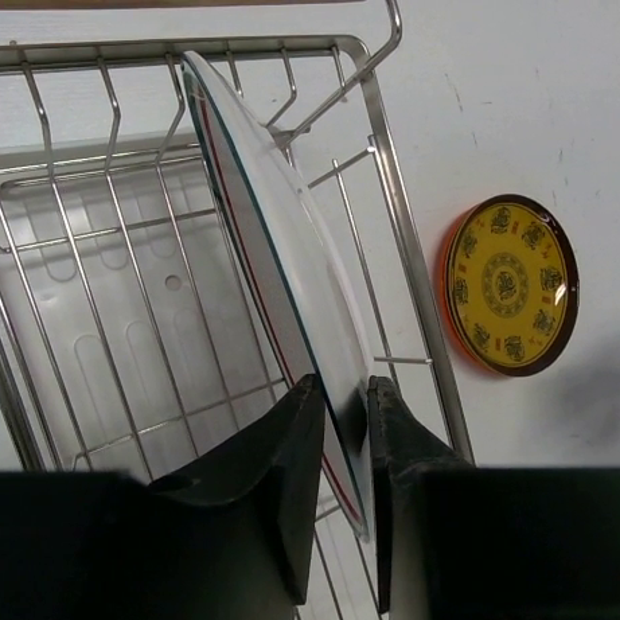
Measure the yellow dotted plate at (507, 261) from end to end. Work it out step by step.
Real size ≈ 14.8 cm
Edge pixels: (509, 195), (509, 374)
Size in the image = 374 - 195 = 179 px
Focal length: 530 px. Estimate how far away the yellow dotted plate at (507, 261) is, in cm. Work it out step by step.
Depth = focal length * real size / size in the image = 530 * 14.8 / 179 = 43.8 cm
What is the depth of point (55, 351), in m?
0.30
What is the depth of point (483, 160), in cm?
45.7
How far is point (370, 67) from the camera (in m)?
0.23
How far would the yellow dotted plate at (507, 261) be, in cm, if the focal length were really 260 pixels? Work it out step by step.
Depth = focal length * real size / size in the image = 260 * 14.8 / 179 = 21.5 cm
